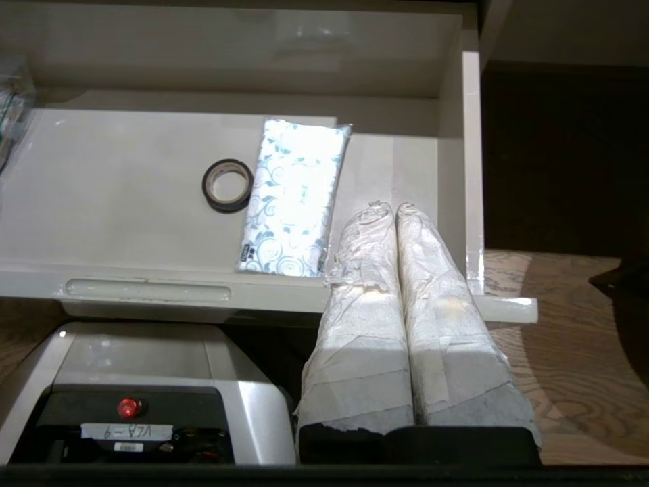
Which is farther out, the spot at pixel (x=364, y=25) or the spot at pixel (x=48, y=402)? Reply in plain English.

That's the spot at pixel (x=48, y=402).

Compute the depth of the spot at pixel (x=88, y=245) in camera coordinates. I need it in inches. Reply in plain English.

Its depth is about 21.9 inches.

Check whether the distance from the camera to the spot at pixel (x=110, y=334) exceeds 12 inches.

Yes

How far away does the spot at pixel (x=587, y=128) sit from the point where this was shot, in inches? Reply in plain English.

Somewhere near 37.3 inches.

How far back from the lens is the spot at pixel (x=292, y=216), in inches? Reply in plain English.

About 20.1 inches.

